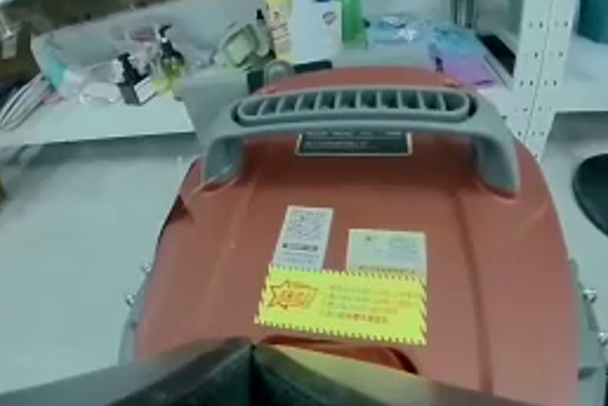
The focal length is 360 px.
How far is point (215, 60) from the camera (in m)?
1.023
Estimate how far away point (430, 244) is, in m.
0.141
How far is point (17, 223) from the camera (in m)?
0.963
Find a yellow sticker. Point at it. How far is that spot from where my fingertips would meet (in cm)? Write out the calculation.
Where the fingertips would meet: pixel (235, 338), depth ≈ 10.7 cm
Yellow sticker: pixel (300, 300), depth ≈ 13.8 cm
Ahead = object depth − fingertip depth = 13.8 − 10.7 = 3.1 cm
Right of the fingertips ≈ 2.4 cm
Down from the fingertips ≈ -0.1 cm
Total distance = √(ahead² + right² + down²) = √(3.1² + 2.4² + (-0.1)²) = 3.9 cm
